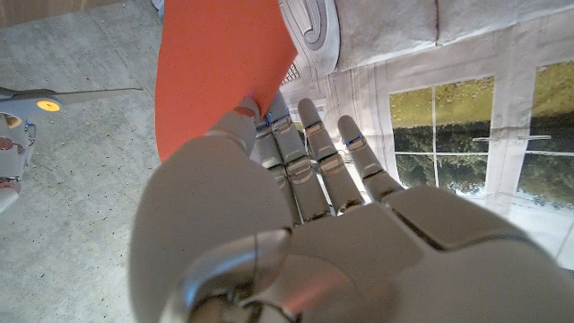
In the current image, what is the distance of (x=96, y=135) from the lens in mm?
651

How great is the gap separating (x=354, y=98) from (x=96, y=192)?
0.84 meters

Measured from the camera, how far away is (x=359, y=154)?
135 mm

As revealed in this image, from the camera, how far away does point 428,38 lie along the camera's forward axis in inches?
13.69

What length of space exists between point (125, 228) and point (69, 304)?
0.24 m

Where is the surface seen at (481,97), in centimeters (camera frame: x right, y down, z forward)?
(33.3, -10.6, 33.4)

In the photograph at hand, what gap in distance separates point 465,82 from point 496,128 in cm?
8.9

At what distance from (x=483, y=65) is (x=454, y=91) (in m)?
0.05

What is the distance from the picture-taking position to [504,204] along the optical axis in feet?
1.35

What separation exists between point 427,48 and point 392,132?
6.08 inches

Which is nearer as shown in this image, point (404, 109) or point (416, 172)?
point (404, 109)

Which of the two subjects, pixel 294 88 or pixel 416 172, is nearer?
pixel 416 172

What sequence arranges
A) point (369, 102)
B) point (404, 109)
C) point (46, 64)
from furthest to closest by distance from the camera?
point (46, 64), point (369, 102), point (404, 109)

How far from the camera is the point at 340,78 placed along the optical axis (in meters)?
0.48

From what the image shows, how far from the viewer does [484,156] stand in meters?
0.37

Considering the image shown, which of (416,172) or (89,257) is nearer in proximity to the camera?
(416,172)

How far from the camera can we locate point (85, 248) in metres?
0.65

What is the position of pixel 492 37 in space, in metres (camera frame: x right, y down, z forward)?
(0.320, -0.181, 0.304)

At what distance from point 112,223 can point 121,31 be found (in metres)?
0.61

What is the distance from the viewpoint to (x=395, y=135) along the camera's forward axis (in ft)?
1.48

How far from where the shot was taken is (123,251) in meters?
0.73

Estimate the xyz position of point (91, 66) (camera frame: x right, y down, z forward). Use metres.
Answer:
(-0.606, -0.290, 0.630)

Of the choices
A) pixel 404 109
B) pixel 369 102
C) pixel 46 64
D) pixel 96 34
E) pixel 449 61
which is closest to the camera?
pixel 449 61
